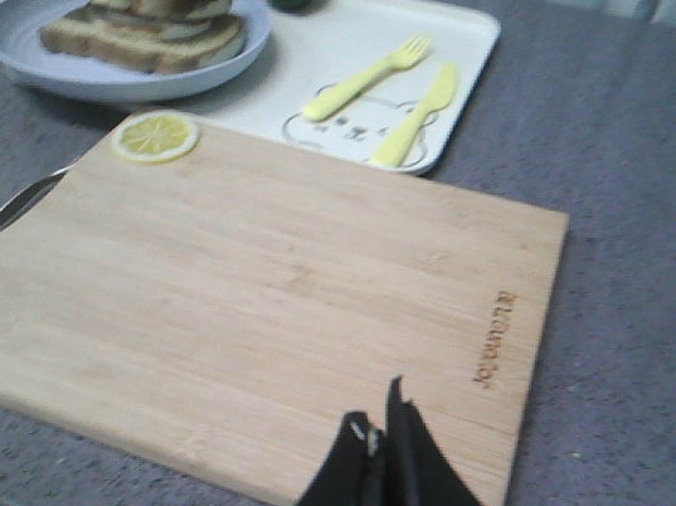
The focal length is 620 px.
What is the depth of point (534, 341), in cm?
34.0
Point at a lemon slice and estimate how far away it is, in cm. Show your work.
Location: (152, 137)
Opposite edges: (112, 136), (198, 136)
Size in pixels = 198 - 112 = 86 px
True size: about 5.9 cm
Distance from the camera = focal length * true size / size in pixels = 620 * 5.9 / 86 = 42.5 cm
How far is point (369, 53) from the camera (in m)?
0.58
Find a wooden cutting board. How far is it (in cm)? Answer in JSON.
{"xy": [191, 311], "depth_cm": 34.4}
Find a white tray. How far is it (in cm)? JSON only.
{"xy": [317, 47], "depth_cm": 58.3}
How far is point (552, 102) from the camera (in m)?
0.54
